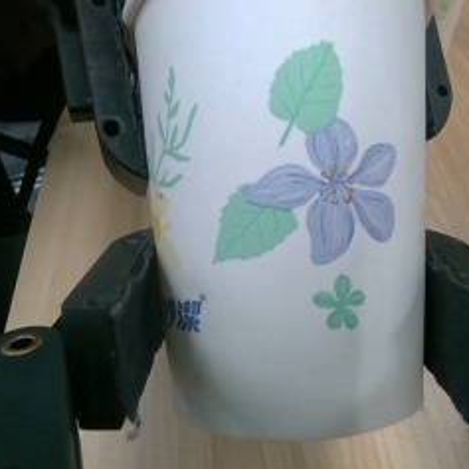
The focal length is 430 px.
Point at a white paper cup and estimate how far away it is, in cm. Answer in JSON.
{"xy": [281, 82], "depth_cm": 6.7}
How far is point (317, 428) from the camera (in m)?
0.073
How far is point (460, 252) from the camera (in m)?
0.085
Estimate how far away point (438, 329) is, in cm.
8.1
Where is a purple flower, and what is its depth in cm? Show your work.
Position in the image: (287, 187)
Edge pixels: (307, 223), (393, 146)
Size in the image = √((393 − 307)² + (223 − 146)²) = 115 px
Real size ≈ 1.9 cm
Depth = focal length × real size / size in the image = 430 × 1.9 / 115 = 7.1 cm
